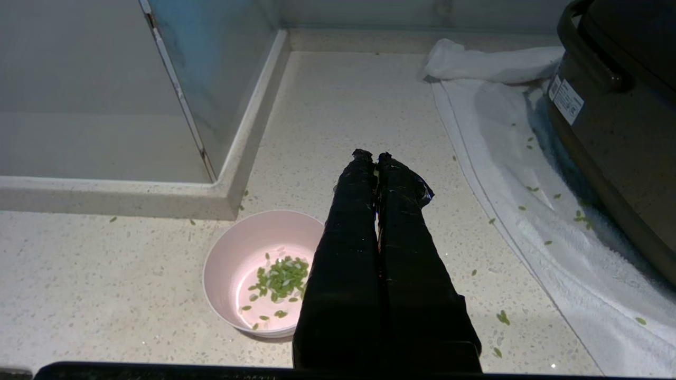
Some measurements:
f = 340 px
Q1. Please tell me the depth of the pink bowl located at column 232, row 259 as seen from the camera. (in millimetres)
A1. Roughly 326 mm.

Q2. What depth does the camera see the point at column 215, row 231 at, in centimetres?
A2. Estimated at 37.2 cm.

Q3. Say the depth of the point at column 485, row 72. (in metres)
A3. That's 0.562 m.

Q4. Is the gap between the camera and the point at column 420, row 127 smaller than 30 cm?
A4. No

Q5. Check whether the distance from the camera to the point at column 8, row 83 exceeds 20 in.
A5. No

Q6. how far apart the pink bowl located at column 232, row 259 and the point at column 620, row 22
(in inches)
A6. About 16.7 in apart.

